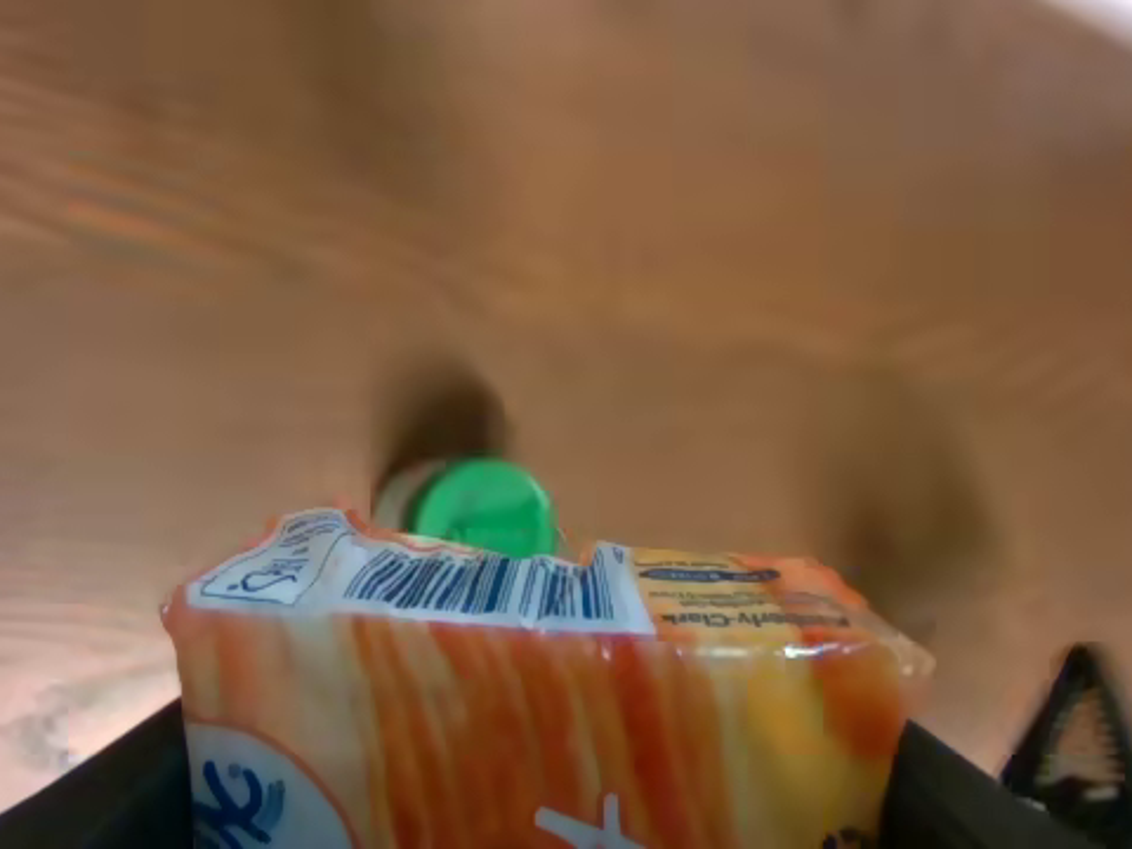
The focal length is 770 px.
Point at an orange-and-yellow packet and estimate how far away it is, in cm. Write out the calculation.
Location: (451, 694)
Edges: (182, 679), (909, 679)
Span in the image = 909 − 182 = 727 px
True span ≈ 6.4 cm
Distance from the camera = focal length × true span / span in the image = 770 × 6.4 / 727 = 6.8 cm
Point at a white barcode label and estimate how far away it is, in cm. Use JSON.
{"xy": [319, 569], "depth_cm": 7.2}
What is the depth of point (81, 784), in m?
0.063
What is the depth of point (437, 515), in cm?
32.4
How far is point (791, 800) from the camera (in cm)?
6.7
